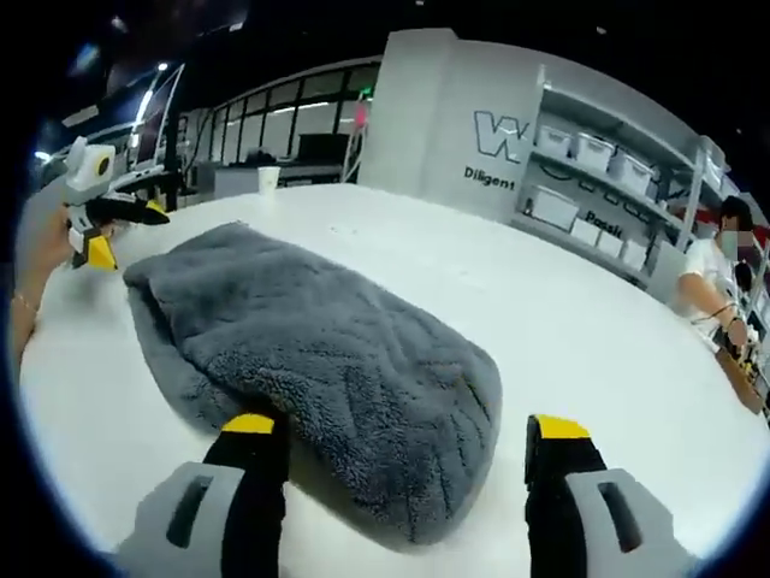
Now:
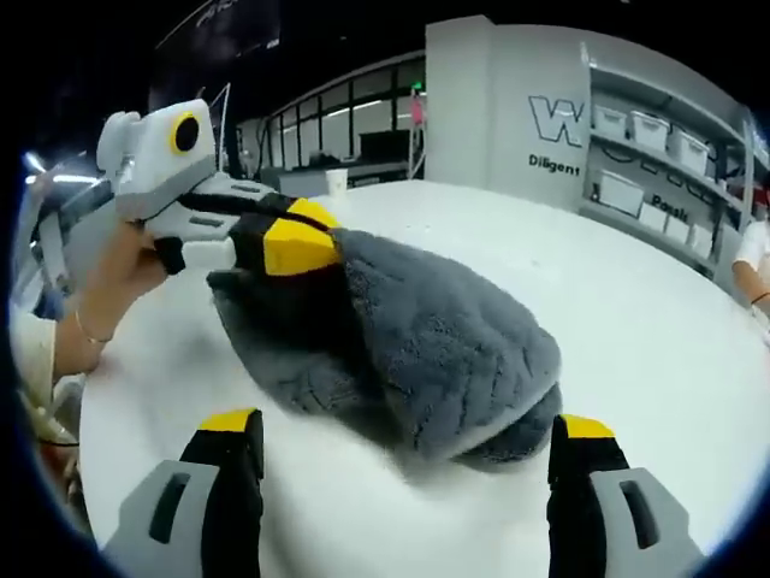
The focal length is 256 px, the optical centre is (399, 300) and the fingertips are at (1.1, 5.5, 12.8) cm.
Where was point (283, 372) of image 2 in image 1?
[186, 388]
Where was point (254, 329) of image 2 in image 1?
[162, 337]
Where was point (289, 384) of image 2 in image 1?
[193, 401]
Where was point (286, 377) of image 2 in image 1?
[190, 393]
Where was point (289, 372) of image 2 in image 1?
[192, 389]
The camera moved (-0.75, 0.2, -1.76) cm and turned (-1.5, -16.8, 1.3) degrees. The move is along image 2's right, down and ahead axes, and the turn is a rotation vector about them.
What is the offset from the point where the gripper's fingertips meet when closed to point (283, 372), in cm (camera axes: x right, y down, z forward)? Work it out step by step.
Match in image 1: (186, 388)
Lens distortion: too large to triangulate
Estimated depth ≈ 15.7 cm
Right of the camera ≈ -7.9 cm
Down from the camera ≈ 5.0 cm
Offset = (right, down, depth) − fingertips = (-7.9, 5.0, 15.7) − (1.1, 5.5, 12.8) = (-9.0, -0.5, 2.9) cm
If I closed now, would that point be between the fingertips? no
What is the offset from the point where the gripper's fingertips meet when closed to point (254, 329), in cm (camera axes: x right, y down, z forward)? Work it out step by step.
Match in image 1: (162, 337)
Lens distortion: too large to triangulate
Estimated depth ≈ 18.2 cm
Right of the camera ≈ -11.7 cm
Down from the camera ≈ 2.4 cm
Offset = (right, down, depth) − fingertips = (-11.7, 2.4, 18.2) − (1.1, 5.5, 12.8) = (-12.8, -3.1, 5.4) cm
If I closed now, would that point be between the fingertips? no
